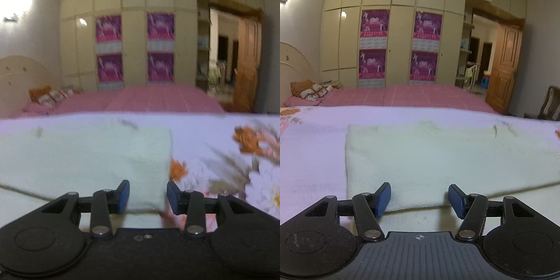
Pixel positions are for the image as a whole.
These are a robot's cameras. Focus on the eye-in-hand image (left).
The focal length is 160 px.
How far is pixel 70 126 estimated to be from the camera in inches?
13.03

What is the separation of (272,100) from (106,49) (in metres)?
2.79

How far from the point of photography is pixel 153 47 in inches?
81.90

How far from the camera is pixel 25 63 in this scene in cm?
129.8

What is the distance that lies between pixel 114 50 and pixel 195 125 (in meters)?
2.27

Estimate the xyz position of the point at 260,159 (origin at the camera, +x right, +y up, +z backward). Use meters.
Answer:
(0.198, -0.029, -0.208)

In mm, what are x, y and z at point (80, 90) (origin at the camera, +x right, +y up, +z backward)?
(-957, 797, -2376)

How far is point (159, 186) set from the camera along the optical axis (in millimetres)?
183

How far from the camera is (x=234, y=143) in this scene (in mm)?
251

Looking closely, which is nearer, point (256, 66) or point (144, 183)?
point (144, 183)

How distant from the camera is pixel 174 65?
2.21 metres

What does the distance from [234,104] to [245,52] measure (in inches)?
46.44

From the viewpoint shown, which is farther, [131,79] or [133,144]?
[131,79]

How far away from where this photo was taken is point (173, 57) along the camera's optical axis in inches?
84.71

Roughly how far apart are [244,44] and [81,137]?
3428mm

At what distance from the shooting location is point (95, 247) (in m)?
0.05

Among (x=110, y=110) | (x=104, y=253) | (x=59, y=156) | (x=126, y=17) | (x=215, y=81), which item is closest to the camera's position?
(x=104, y=253)
